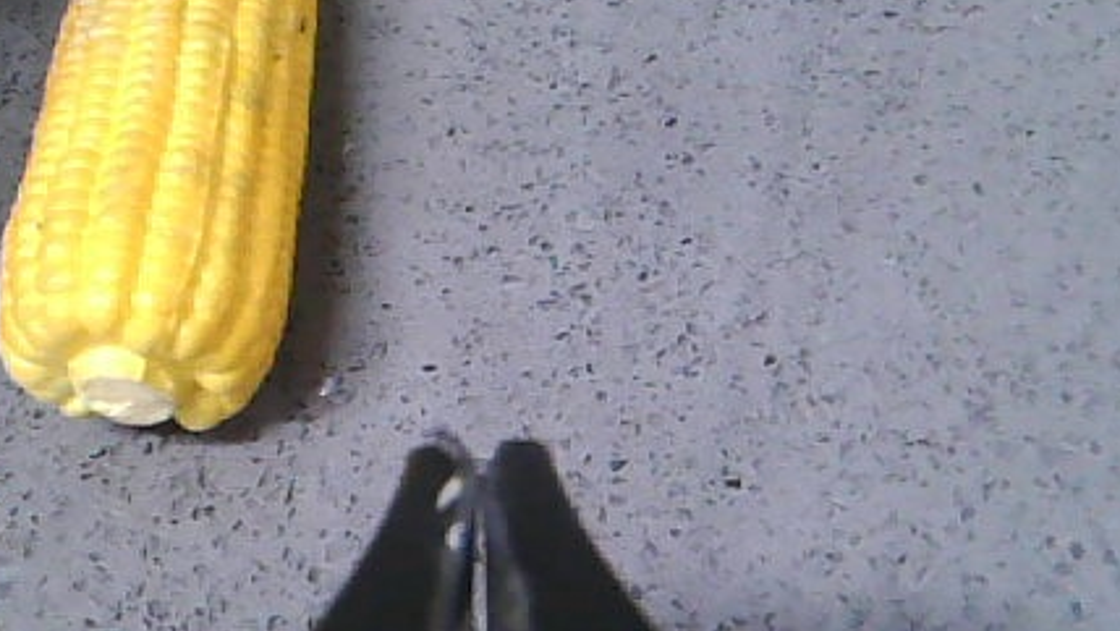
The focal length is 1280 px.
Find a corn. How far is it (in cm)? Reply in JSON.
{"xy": [147, 242], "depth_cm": 21.2}
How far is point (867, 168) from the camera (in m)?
0.273
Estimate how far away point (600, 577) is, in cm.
9.0
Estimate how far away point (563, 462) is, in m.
0.236
